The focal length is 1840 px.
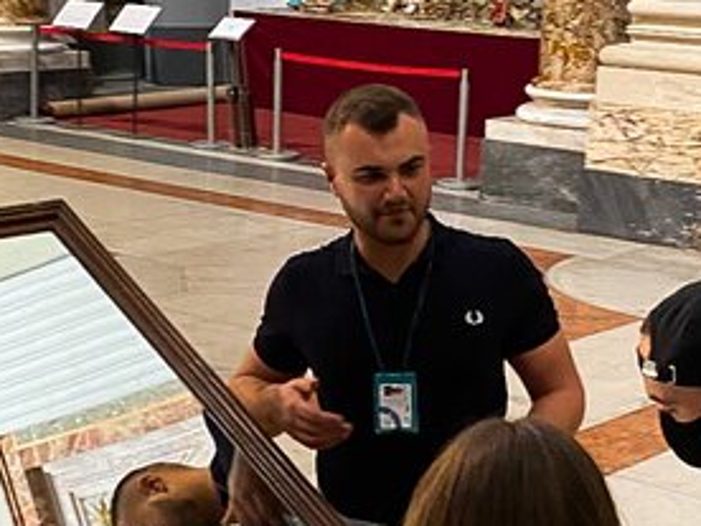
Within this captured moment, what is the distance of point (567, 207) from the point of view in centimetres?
1148

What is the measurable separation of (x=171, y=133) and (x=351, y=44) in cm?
166

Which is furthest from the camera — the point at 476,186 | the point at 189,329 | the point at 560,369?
the point at 476,186

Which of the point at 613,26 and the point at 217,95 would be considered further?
the point at 217,95

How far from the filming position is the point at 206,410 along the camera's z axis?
273 centimetres

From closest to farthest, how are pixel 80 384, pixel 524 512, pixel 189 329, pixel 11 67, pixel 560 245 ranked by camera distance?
pixel 524 512 < pixel 80 384 < pixel 189 329 < pixel 560 245 < pixel 11 67

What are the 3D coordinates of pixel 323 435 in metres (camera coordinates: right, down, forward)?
(-0.05, 0.30, 3.23)

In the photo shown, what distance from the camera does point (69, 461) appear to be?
2.58m

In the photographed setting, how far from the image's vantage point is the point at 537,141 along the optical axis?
11.5m

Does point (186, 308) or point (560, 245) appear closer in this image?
point (186, 308)

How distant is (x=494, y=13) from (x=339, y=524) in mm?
12463

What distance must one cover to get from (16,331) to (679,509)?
373 centimetres

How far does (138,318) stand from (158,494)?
0.99 feet

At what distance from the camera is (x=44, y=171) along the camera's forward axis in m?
12.7

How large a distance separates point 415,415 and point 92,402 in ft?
2.89

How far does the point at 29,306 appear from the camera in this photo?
274 cm

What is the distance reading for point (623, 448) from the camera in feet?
21.9

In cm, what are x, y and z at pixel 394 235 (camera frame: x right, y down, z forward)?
(8, -5, 335)

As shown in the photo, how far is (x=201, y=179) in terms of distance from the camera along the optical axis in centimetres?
1260

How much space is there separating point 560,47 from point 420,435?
8.49m

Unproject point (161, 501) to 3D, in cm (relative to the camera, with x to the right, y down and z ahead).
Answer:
(-27, 34, 262)

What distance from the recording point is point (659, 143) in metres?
10.5

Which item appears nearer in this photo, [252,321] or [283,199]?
[252,321]
